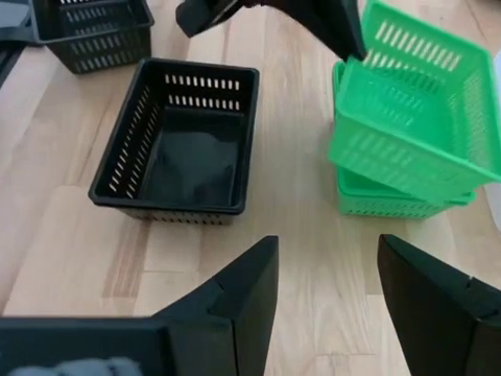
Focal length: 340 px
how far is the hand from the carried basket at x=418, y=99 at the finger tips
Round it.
around 0.23 m
